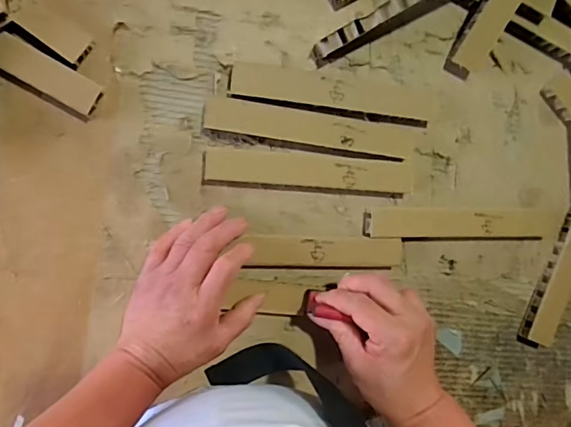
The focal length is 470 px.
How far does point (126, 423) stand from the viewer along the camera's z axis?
0.36 meters

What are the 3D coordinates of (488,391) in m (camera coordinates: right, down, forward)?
(0.216, 0.190, 0.500)

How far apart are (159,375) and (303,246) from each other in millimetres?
169

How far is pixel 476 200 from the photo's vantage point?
0.49 m

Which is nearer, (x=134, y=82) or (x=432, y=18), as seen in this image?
(x=134, y=82)

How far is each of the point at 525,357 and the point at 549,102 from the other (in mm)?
271

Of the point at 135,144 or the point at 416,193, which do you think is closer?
the point at 135,144

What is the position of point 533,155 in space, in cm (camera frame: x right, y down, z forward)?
(26.1, -6.1, 49.4)

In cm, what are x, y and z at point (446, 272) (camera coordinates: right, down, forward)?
(16.7, 6.1, 48.7)

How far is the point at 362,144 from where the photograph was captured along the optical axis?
45.0 cm

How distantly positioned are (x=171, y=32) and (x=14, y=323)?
29.7 centimetres

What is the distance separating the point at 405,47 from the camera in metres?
0.47

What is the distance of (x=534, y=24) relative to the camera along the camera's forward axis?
1.541ft

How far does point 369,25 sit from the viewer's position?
426 millimetres

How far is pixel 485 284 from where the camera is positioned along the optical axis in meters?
0.49

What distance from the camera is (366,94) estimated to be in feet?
1.49

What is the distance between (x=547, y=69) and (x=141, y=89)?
41.0 centimetres

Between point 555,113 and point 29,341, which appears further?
point 555,113

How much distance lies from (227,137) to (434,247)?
0.778 feet

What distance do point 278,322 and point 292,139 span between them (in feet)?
0.58

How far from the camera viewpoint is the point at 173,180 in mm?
437
